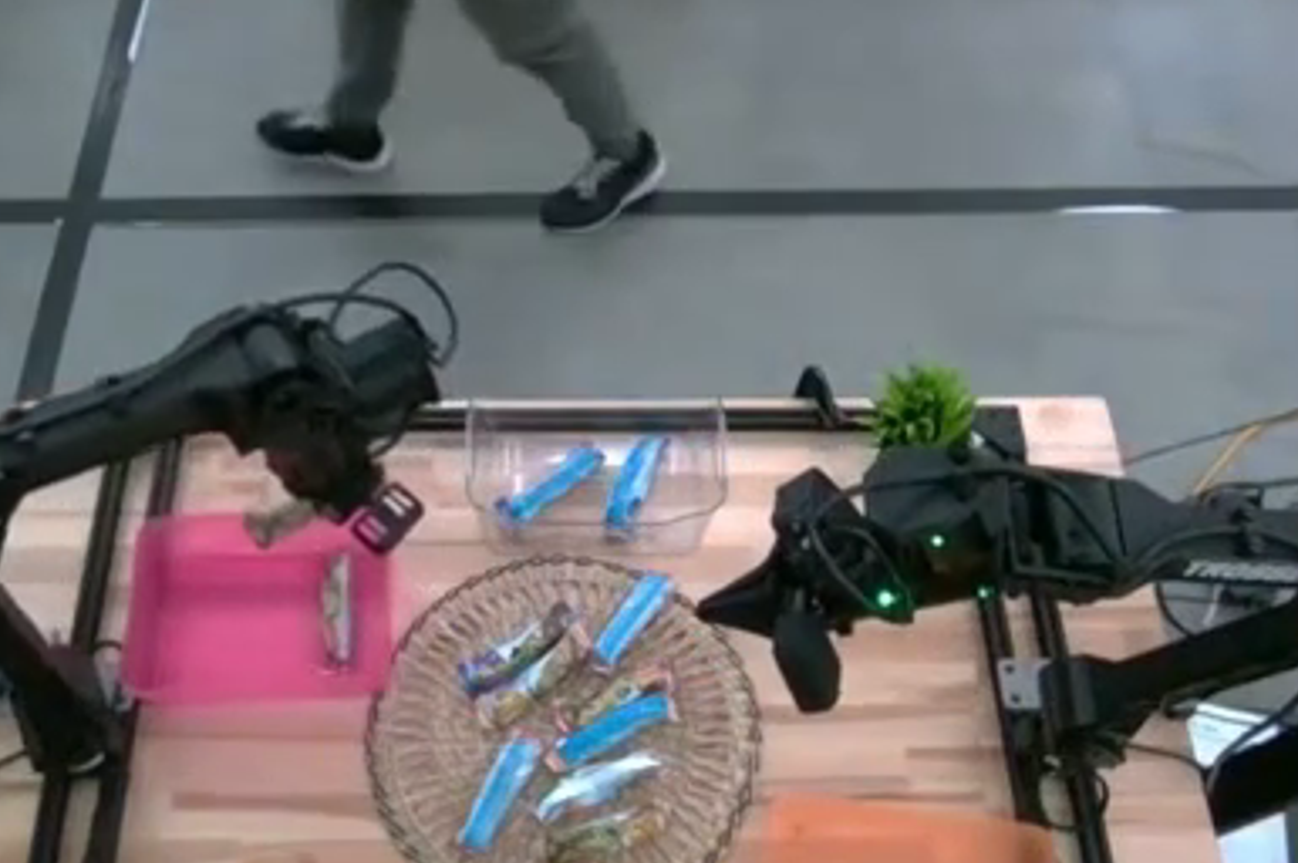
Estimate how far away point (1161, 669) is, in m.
0.845
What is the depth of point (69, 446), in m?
0.661
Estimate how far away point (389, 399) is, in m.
0.769
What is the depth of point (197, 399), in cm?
67.9
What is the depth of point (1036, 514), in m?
0.659
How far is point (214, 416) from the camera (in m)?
0.695
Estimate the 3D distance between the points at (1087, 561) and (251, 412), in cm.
52.2
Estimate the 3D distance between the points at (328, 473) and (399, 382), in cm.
10.7
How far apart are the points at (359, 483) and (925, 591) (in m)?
0.437
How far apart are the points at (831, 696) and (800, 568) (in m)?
0.107
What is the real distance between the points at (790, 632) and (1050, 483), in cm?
18.6
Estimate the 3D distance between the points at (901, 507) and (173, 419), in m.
0.452
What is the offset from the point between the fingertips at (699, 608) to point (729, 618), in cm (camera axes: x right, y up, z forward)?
1.9, -0.7, -1.7
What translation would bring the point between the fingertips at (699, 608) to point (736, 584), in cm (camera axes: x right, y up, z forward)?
2.4, 1.7, -1.6
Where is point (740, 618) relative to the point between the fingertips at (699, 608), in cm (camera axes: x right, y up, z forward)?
2.5, -0.6, -2.3
